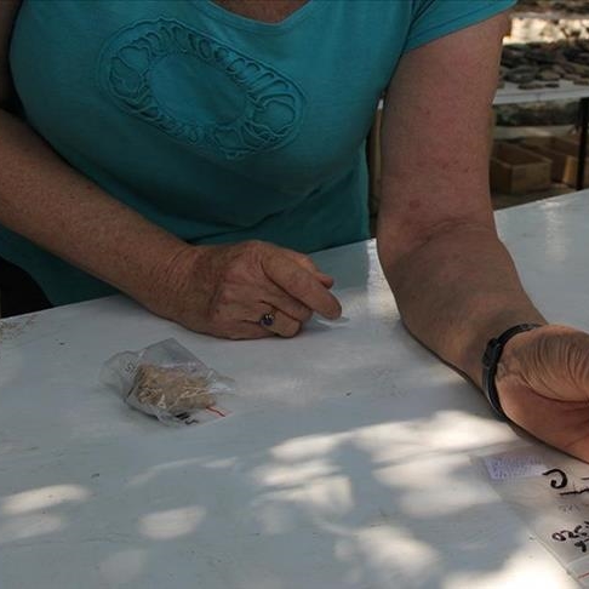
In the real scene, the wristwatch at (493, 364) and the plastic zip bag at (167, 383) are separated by 9.5 inches, point to point.
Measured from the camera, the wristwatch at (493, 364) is 40.2 inches away.
